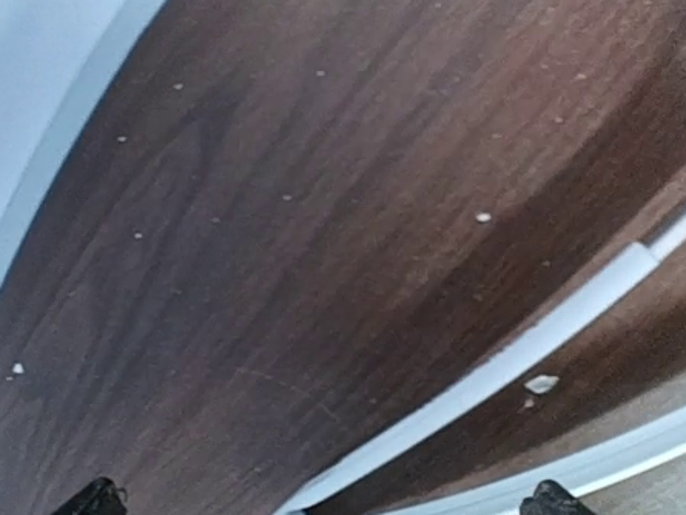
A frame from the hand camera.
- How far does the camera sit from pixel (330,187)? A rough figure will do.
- Pixel (330,187) appears at a camera distance of 15 cm.
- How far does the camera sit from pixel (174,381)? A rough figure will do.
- Pixel (174,381) appears at a camera distance of 17 cm.
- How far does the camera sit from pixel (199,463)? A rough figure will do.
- Pixel (199,463) appears at a camera distance of 17 cm.
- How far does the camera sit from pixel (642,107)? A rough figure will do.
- Pixel (642,107) appears at a camera distance of 12 cm.
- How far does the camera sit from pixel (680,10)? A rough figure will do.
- Pixel (680,10) appears at a camera distance of 11 cm.
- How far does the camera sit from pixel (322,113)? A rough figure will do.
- Pixel (322,113) appears at a camera distance of 15 cm.
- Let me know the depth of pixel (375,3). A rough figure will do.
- The range from the camera to pixel (375,3) is 14 cm.
